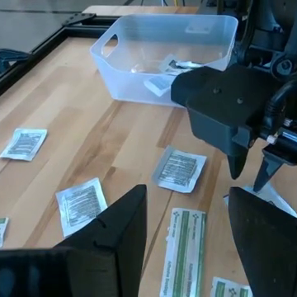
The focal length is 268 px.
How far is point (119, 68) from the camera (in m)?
0.46
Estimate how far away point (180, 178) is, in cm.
30.9
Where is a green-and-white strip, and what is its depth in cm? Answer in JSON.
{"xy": [182, 248], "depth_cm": 25.4}
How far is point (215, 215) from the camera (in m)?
0.28
